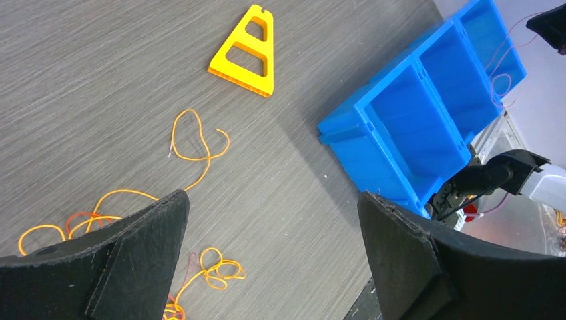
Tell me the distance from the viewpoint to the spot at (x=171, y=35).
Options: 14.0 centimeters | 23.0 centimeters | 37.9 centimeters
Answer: 37.9 centimeters
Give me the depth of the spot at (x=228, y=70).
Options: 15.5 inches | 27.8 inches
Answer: 15.5 inches
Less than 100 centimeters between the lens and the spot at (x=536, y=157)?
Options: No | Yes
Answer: Yes
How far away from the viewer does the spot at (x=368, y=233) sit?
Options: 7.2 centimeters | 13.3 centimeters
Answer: 13.3 centimeters
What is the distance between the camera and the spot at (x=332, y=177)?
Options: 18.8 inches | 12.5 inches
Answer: 18.8 inches
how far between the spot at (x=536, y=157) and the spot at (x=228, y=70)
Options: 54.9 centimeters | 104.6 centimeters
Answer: 54.9 centimeters
